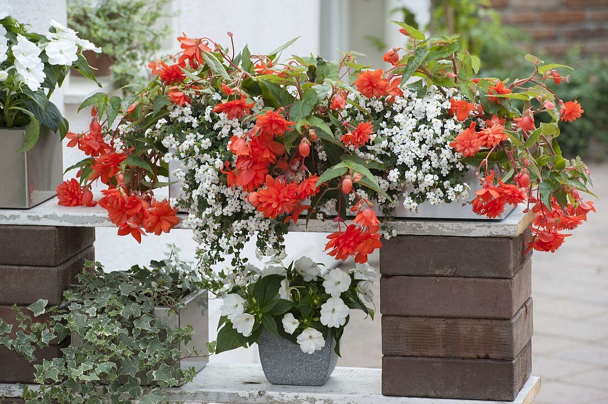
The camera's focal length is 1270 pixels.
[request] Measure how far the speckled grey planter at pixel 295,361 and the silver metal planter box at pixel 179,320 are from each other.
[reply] 0.8 feet.
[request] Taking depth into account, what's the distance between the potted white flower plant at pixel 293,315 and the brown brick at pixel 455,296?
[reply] 1.0 feet.
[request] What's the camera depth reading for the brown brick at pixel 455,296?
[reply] 7.1 feet.
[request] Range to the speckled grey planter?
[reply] 7.5 feet.
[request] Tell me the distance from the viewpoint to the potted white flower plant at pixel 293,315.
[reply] 7.4 feet.
